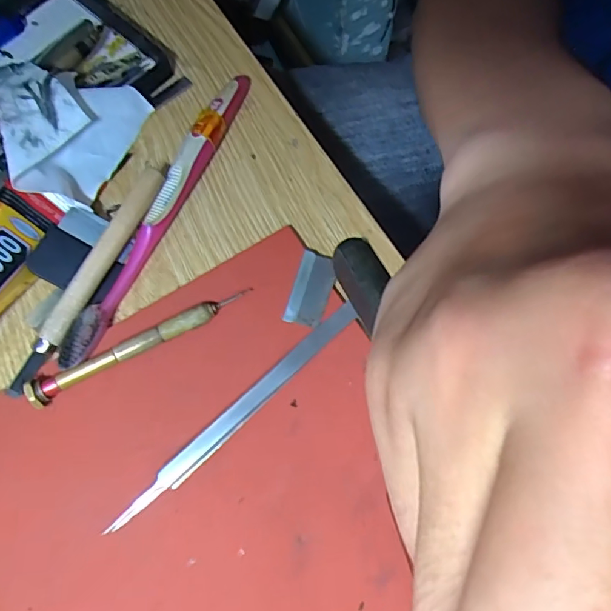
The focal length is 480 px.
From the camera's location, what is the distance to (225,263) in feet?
0.834

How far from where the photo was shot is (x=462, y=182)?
0.132 meters

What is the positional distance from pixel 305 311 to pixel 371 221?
0.216 ft

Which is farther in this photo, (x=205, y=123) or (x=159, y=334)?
(x=205, y=123)

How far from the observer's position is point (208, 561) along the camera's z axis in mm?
209

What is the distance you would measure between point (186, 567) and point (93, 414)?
0.080 metres

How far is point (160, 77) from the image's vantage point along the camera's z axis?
0.930 feet

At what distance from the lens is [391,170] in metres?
0.364

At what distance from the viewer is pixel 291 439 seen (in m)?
0.224

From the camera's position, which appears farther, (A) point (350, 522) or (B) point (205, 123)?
(B) point (205, 123)

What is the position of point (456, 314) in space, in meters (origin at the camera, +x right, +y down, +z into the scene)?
(0.023, 0.001, 0.074)

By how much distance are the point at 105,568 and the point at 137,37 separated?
28.2 cm

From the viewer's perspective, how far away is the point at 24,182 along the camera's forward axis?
23.3 cm

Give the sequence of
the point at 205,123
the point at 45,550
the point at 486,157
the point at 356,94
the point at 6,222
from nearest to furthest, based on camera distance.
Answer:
the point at 486,157
the point at 45,550
the point at 6,222
the point at 205,123
the point at 356,94

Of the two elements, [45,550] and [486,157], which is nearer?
[486,157]

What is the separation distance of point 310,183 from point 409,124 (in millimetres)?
135

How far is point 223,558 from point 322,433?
68 mm

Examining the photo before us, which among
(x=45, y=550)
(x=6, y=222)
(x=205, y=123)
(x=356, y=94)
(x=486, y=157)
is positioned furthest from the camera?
(x=356, y=94)

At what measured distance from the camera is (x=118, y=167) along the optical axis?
0.268 meters

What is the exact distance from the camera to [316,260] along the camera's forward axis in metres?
0.248

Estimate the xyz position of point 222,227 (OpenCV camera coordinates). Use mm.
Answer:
(-45, -43, 262)

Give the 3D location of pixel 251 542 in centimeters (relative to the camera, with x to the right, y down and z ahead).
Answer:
(-2.4, 10.4, 21.1)

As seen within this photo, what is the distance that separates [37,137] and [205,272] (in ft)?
0.345
